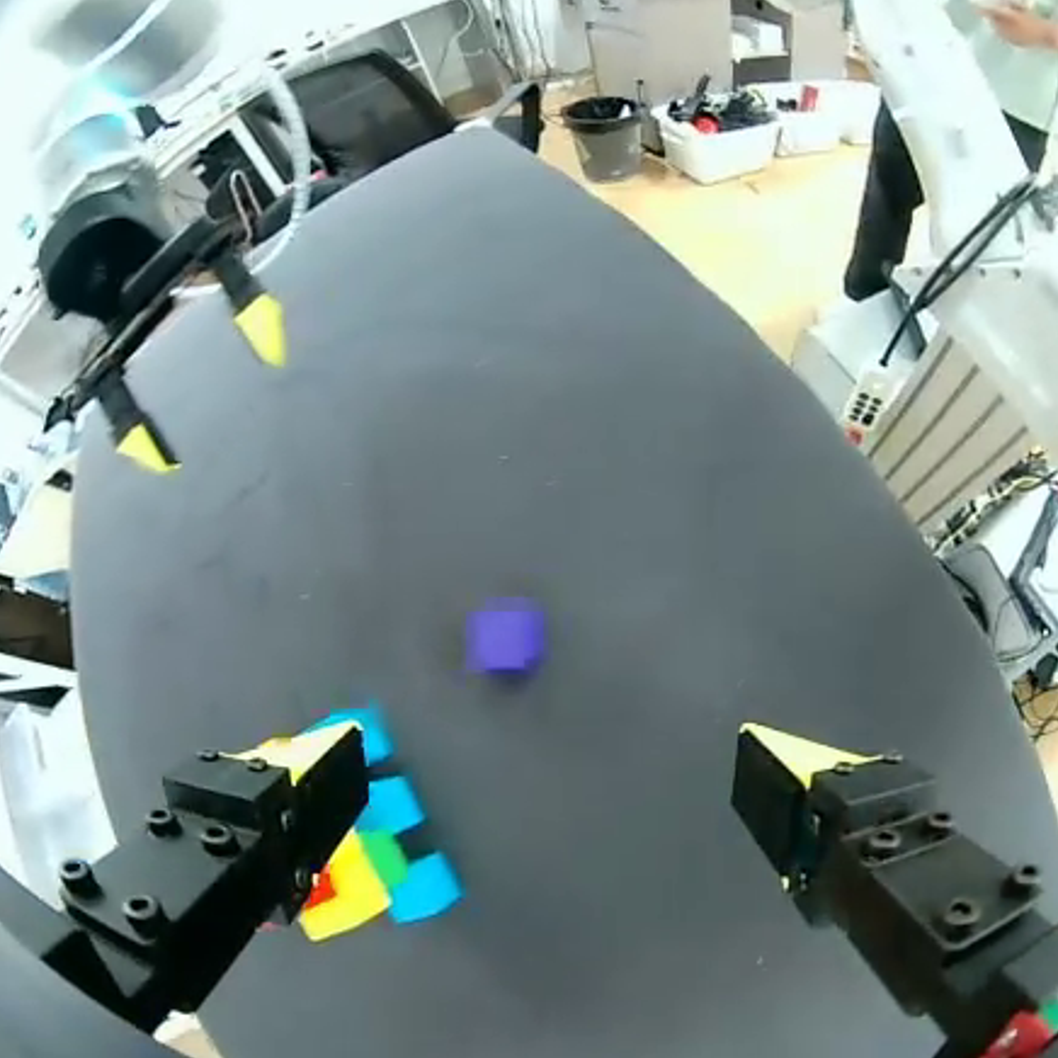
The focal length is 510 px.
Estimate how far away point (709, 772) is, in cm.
23.7
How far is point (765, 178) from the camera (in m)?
1.393
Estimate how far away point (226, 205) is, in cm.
124.8
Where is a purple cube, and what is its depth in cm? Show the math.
Location: (505, 632)
Edges: (505, 600), (505, 673)
Span in pixels = 673 - 600 = 73 px
Real span: about 3.6 cm
Distance from the camera = focal length * real span / span in pixels = 510 * 3.6 / 73 = 25.2 cm
